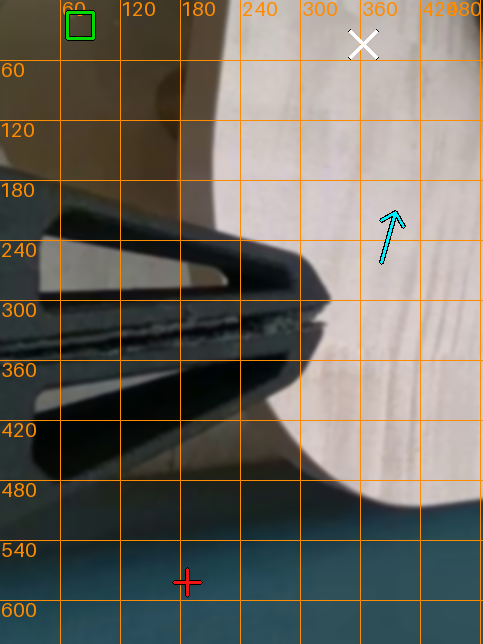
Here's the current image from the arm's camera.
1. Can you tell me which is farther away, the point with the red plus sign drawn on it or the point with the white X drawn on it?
the point with the red plus sign drawn on it
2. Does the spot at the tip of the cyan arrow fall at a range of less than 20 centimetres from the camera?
no
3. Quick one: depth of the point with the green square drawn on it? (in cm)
roughly 98.5 centimetres
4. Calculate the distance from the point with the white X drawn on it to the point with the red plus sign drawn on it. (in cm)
roughly 49.5 centimetres
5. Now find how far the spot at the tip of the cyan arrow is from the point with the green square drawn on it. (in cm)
roughly 76.1 centimetres
